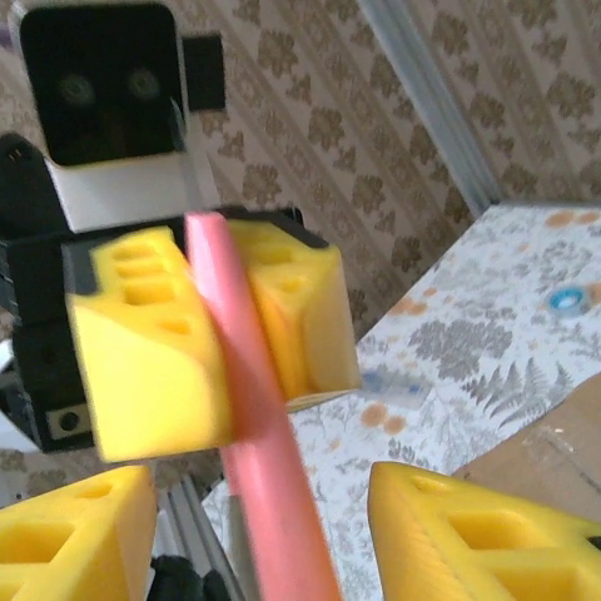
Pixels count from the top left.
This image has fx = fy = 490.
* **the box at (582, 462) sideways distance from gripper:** 20 centimeters right
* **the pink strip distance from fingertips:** 2 centimeters
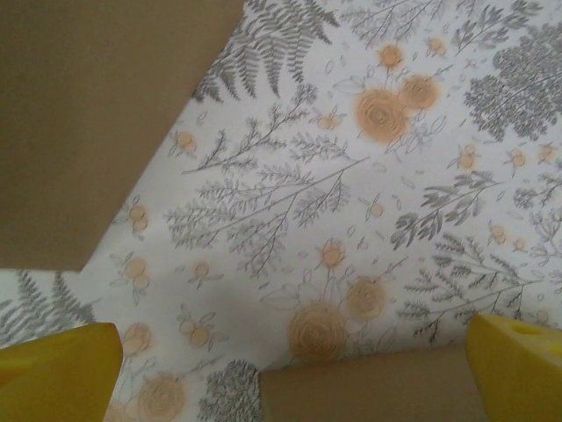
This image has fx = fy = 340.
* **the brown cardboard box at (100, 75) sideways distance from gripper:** 8 centimeters left
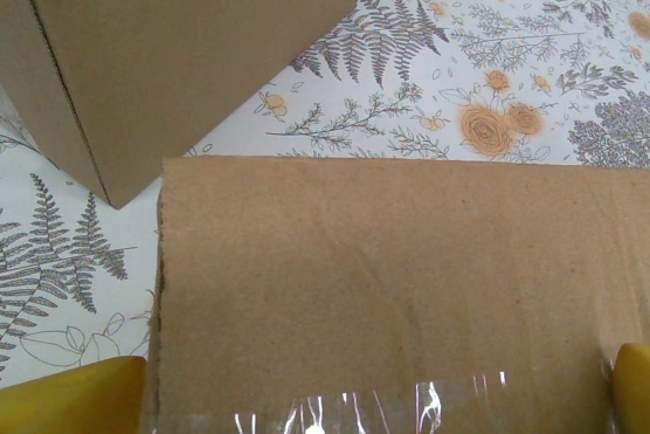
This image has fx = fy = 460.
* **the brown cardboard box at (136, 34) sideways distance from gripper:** 8 centimeters left
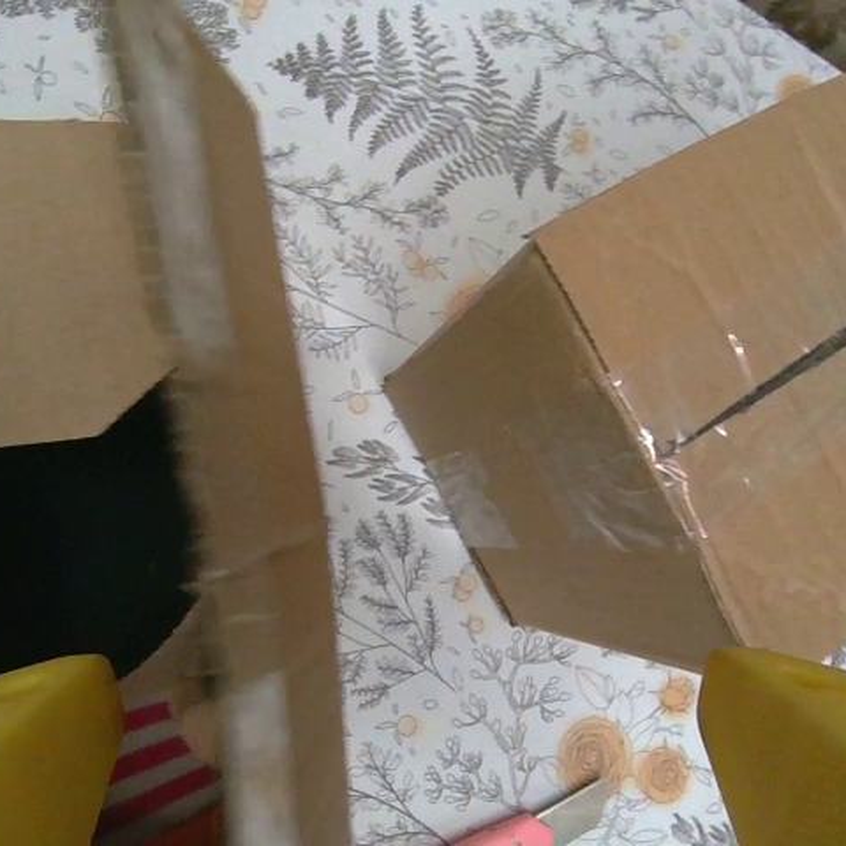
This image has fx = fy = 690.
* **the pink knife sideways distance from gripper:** 8 centimeters right
